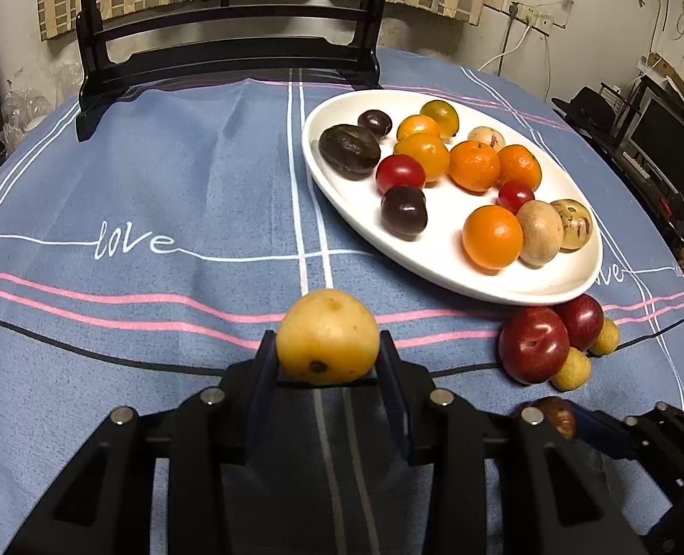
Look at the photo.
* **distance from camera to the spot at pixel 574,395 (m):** 0.142
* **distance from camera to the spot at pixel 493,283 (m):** 0.175
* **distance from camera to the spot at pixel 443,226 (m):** 0.199
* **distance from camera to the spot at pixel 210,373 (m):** 0.122
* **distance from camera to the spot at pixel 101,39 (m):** 0.190
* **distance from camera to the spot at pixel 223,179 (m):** 0.192
